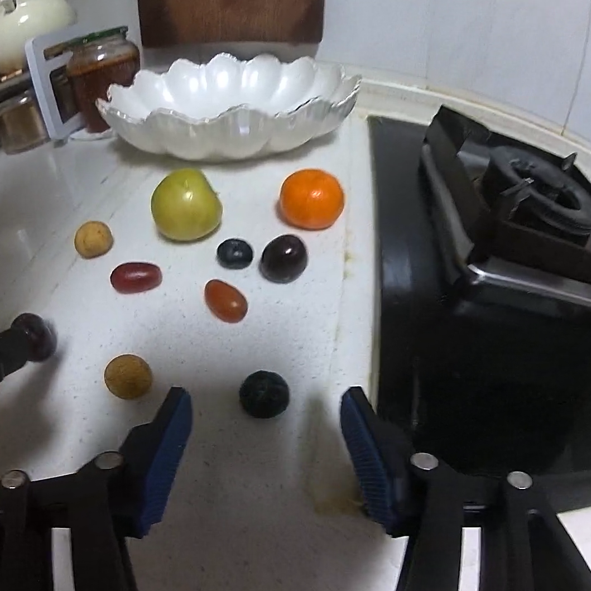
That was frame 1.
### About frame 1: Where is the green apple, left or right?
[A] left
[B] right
A

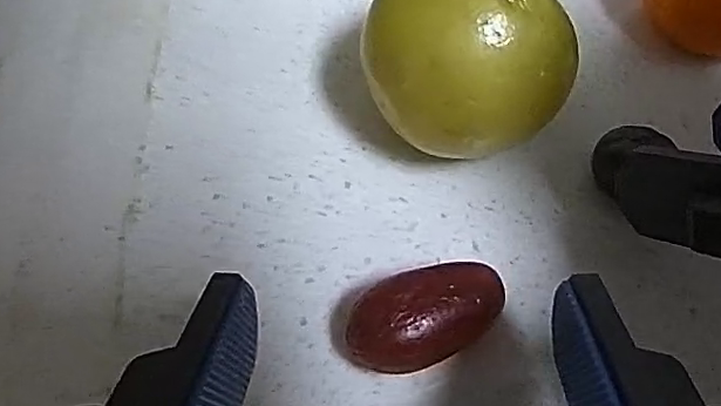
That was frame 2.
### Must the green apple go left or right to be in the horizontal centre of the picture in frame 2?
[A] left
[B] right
A

